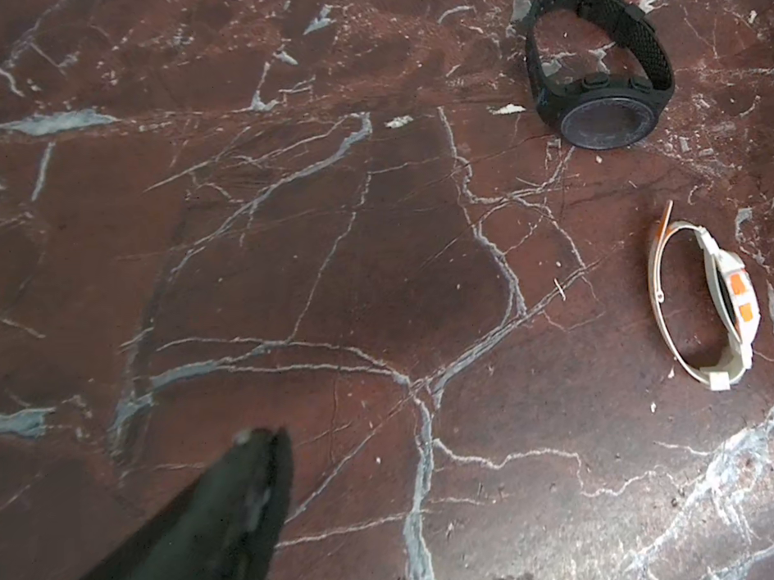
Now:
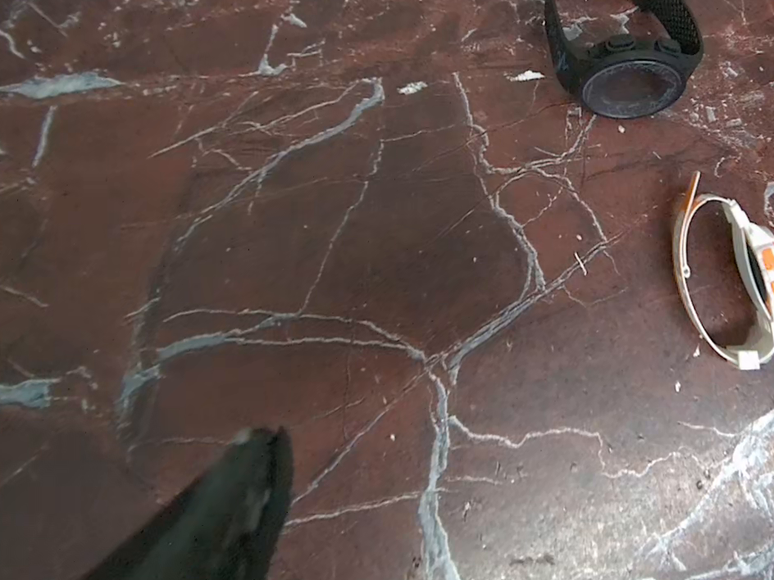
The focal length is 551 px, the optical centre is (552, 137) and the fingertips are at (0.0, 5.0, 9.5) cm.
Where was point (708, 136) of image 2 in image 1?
[682, 165]
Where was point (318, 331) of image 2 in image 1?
[307, 358]
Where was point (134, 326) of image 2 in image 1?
[128, 355]
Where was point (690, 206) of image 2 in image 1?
[663, 234]
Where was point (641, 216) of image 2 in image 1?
[618, 243]
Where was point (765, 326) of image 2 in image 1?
[735, 348]
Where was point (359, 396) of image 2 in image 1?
[346, 421]
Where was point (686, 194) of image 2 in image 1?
[660, 222]
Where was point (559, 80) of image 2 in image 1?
[539, 114]
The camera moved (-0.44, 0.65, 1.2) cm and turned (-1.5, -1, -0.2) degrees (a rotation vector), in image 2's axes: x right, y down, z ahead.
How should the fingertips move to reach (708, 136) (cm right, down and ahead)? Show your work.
In image 1: (682, 165)
Lens distortion: small
Without the rotation = (682, 165) rotated by (1.5, 1, 0.2) degrees = (692, 151)
Disparity in x = 692 - 708 = -16 px
Pixels from centre = 692 - 552 = 140 px
Depth = (focal length * move right - pixels from centre * move ahead) / disparity = (551 * (-0.44) - 140 * 1.2) / (-16) = (-242.44 - 168) / (-16) = -410.44 / (-16) = 25.7 cm
Right of the camera = (x - centre x) * depth / focal length = (708 - 552) * 25.7 / 551 = 7.3 cm
Down from the camera = (y - centre y) * depth / focal length = (136 - 137) * 25.7 / 551 = 0.0 cm
Offset = (right, down, depth) - fingertips = (7.3, 0.0, 25.7) - (0.0, 5.0, 9.5) = (7.3, -5.0, 16.2) cm
Is that point where the fingertips would close? no
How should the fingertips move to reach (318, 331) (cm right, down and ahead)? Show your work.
In image 1: (307, 358)
Lens distortion: small
Without the rotation = (307, 358) rotated by (1.5, 1, 0.2) degrees = (320, 339)
Disparity in y = 339 - 331 = 8 px, too small to triangulate
Depth ~ 20.6 cm
Right of the camera ~ -8.8 cm
Down from the camera ~ 6.8 cm
Offset = (right, down, depth) - fingertips = (-8.8, 6.8, 20.6) - (0.0, 5.0, 9.5) = (-8.8, 1.8, 11.1) cm
Is that point where the fingertips would close? no
